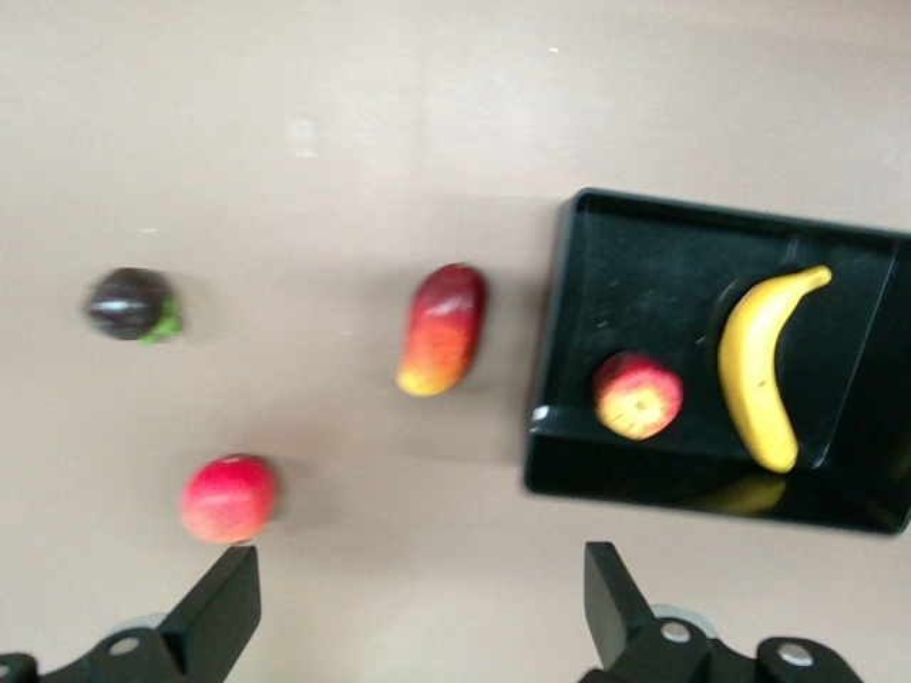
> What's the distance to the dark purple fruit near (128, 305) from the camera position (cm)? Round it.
45cm
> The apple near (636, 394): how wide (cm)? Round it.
8cm
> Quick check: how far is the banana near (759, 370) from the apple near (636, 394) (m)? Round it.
0.12m
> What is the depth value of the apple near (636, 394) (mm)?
456mm
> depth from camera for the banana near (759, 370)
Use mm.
477mm
